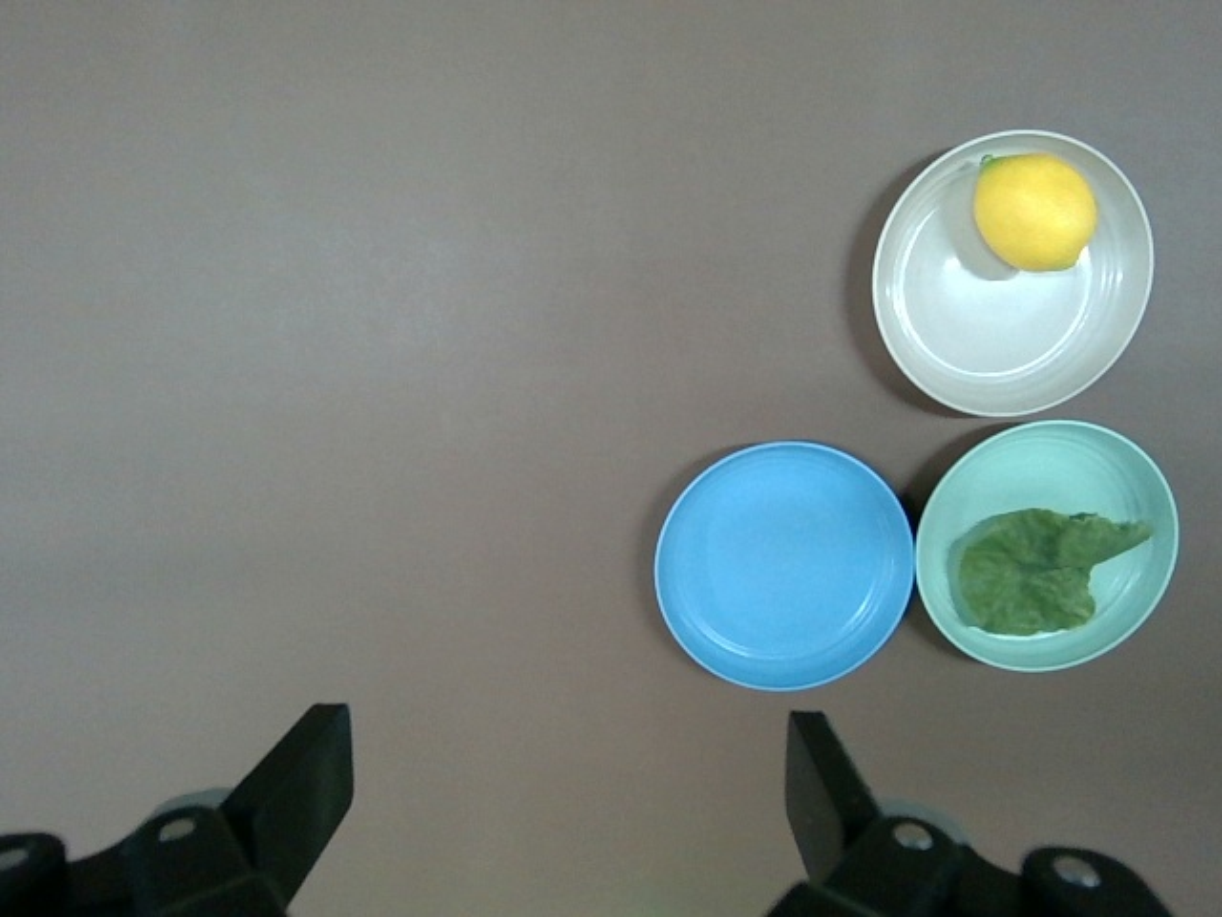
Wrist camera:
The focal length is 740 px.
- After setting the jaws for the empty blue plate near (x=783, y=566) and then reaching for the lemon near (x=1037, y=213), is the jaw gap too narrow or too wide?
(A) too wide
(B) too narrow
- (A) too wide
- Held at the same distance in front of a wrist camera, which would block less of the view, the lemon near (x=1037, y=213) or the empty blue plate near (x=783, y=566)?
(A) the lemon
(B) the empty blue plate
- (A) the lemon
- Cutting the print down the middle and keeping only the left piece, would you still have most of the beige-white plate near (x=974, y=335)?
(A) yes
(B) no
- (B) no
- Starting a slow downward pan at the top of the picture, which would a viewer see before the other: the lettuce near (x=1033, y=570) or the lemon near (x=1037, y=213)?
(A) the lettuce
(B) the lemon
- (B) the lemon
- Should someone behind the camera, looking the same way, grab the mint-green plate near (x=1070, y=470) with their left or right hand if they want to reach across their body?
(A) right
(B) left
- (B) left
